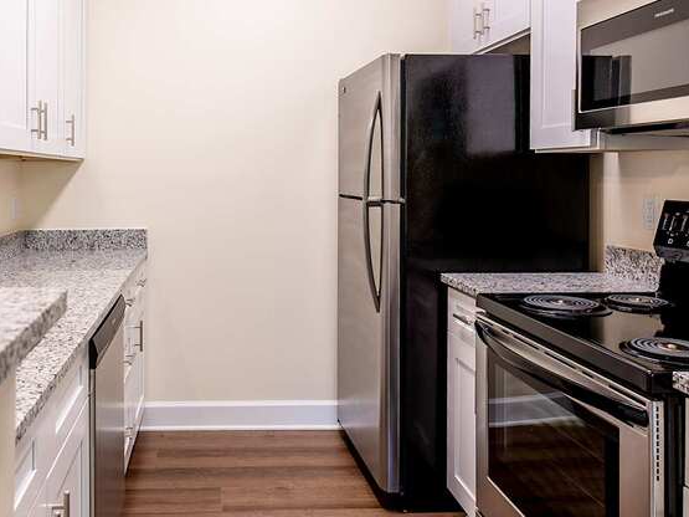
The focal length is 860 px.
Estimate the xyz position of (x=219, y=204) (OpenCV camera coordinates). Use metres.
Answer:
(-0.60, -0.26, 4.12)

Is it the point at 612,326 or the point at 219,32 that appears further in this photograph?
the point at 219,32

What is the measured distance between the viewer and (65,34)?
338 centimetres

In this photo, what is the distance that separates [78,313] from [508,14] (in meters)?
1.93

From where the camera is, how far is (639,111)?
2157 millimetres

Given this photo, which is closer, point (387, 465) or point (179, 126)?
point (387, 465)

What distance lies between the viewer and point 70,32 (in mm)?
3502

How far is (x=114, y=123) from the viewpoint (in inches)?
159

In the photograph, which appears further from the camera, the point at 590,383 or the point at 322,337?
the point at 322,337

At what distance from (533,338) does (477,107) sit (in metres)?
1.18

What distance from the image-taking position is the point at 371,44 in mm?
4157

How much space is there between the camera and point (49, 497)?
156cm

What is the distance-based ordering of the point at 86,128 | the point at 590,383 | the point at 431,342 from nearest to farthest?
the point at 590,383 → the point at 431,342 → the point at 86,128

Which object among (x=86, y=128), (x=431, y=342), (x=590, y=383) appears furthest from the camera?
(x=86, y=128)

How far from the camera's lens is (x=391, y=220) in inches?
122

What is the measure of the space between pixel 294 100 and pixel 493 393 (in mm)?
2108

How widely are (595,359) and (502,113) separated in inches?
58.7

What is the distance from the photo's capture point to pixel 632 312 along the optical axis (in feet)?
7.37

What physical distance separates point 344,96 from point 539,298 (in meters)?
1.76

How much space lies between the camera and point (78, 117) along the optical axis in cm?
373

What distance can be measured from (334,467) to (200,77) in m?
1.91

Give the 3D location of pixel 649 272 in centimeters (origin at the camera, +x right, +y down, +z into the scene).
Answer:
(99, 5, 281)

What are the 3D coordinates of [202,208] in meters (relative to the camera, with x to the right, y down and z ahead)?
(-0.68, -0.24, 4.11)
